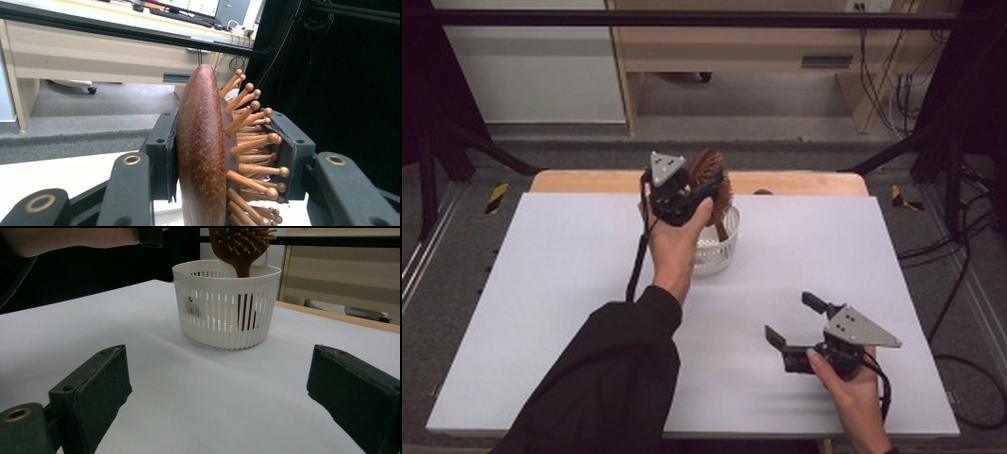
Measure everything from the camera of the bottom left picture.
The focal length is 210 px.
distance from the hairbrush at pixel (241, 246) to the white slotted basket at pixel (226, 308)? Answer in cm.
8.1
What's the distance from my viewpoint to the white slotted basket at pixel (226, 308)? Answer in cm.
25.6
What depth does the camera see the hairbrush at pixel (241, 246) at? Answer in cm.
25.6
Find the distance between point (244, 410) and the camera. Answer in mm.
196
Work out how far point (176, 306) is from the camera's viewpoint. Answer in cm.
45.8
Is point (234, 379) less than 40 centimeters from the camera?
yep
